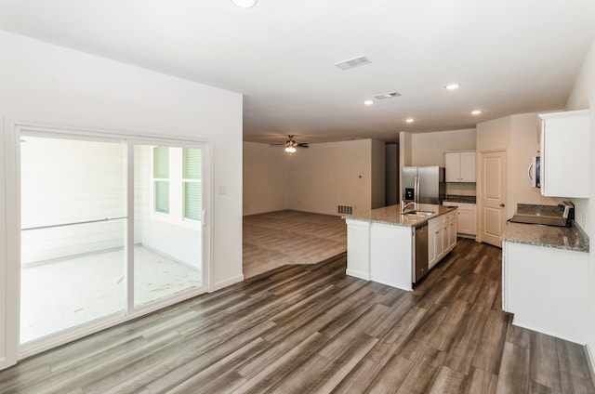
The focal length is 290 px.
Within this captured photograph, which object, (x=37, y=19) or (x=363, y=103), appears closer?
(x=37, y=19)

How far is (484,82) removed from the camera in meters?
3.46

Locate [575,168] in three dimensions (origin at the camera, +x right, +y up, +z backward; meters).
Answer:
(2.55, 0.26, -2.64)

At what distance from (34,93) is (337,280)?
388 cm

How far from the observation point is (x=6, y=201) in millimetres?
2301

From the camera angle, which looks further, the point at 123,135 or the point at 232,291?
the point at 232,291

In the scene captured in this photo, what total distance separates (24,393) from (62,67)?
8.42 feet

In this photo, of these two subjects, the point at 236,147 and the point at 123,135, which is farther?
the point at 236,147

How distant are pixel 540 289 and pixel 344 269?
243 cm

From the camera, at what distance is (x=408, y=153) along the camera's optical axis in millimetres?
7809

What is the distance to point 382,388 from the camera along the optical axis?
205 centimetres

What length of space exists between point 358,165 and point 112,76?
7.80 m

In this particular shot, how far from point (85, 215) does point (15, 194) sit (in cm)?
57

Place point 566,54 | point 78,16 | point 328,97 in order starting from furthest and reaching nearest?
point 328,97
point 566,54
point 78,16

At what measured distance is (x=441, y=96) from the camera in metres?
4.09

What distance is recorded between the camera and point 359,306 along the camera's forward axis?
11.0ft

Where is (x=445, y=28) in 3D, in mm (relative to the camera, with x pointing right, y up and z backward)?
(1127, 1282, -2191)

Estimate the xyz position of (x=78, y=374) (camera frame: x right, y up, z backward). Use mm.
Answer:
(-1677, -1364, -2209)

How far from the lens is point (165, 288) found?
3502 millimetres

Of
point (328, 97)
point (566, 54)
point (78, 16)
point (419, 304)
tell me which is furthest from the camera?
point (328, 97)

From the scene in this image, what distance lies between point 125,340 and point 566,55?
4882 millimetres

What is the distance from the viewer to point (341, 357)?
2.41 meters

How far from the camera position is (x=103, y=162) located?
9.55 feet
